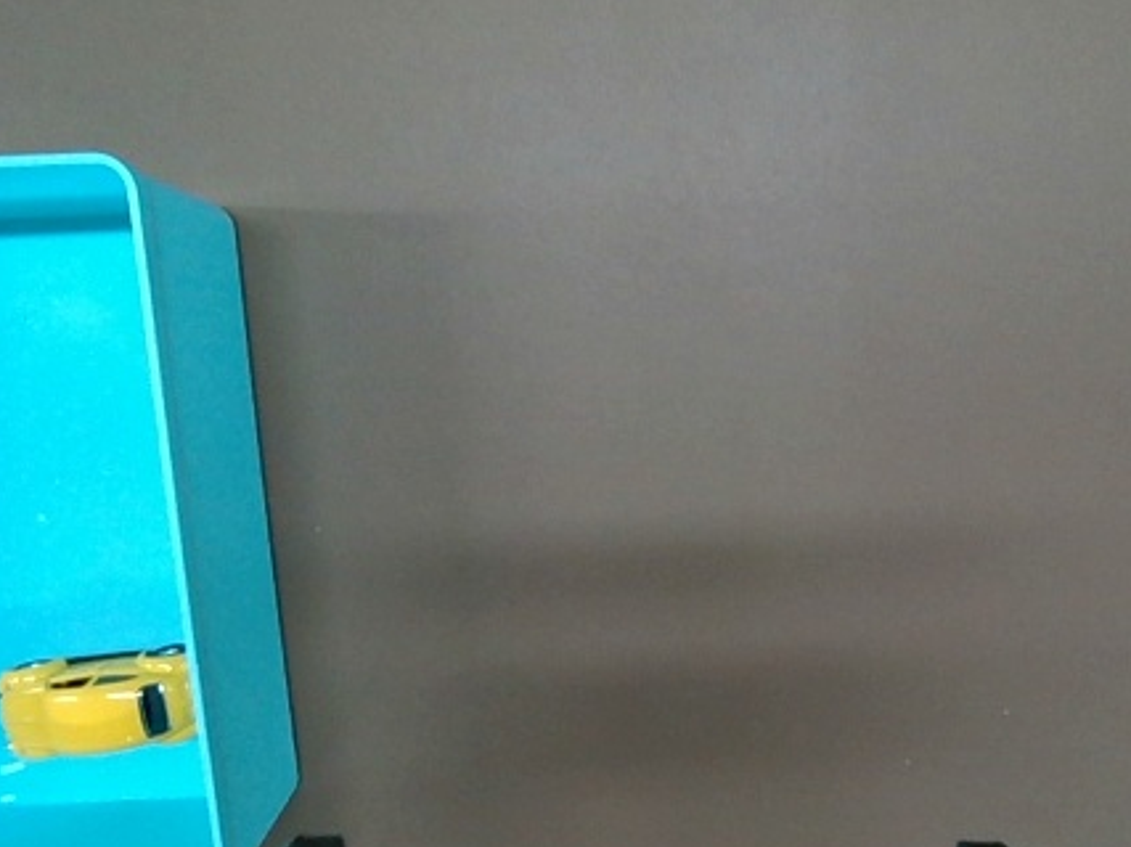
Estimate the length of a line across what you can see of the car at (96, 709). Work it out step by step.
Physical size ≈ 4.9 cm
Edges: (92, 659), (101, 756)
Size in the image = √((101 − 92)² + (756 − 659)²) = 97 px
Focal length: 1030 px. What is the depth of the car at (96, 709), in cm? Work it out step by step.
Distance from the camera = focal length × physical size ÷ size in the image = 1030 × 4.9 ÷ 97 = 52.0 cm
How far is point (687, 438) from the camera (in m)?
0.510
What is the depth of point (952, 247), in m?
0.496
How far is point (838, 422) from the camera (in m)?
0.509
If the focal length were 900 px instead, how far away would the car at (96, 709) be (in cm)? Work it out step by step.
Distance from the camera = focal length × physical size ÷ size in the image = 900 × 4.9 ÷ 97 = 45.5 cm
